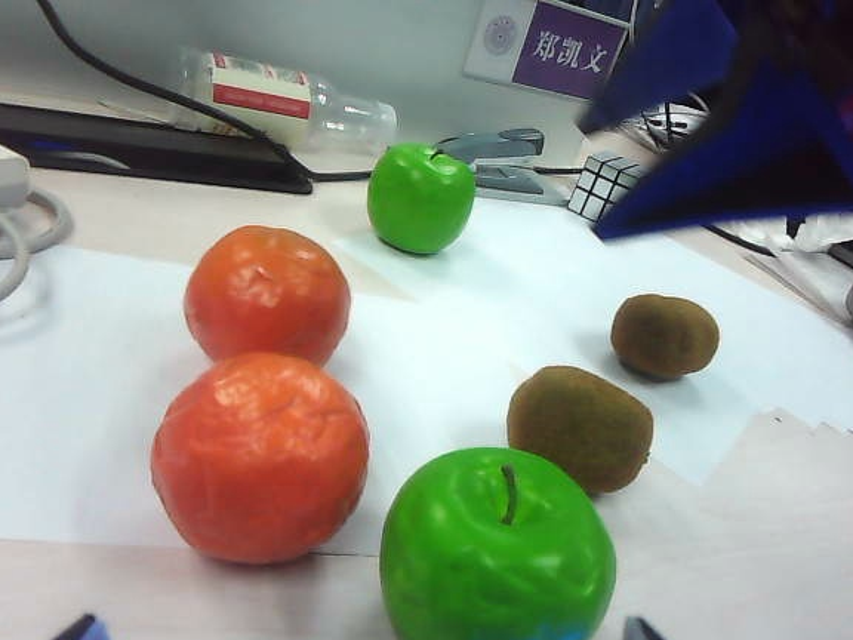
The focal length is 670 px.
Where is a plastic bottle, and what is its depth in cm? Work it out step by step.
Location: (290, 104)
Endpoints: (180, 77), (392, 137)
Apparent size = √((392 − 180)² + (137 − 77)²) = 220 px
True size ≈ 20.0 cm
Depth = focal length × true size / apparent size = 670 × 20.0 / 220 = 60.9 cm
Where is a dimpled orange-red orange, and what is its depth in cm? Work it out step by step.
Location: (261, 445)
Endpoints: (151, 457), (368, 457)
Apparent size = 368 − 151 = 217 px
True size ≈ 7.5 cm
Depth = focal length × true size / apparent size = 670 × 7.5 / 217 = 23.2 cm
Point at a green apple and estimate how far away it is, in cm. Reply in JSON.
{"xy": [498, 559], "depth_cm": 20.5}
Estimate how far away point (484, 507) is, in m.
0.22
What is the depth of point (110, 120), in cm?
53.4
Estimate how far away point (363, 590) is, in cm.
26.0
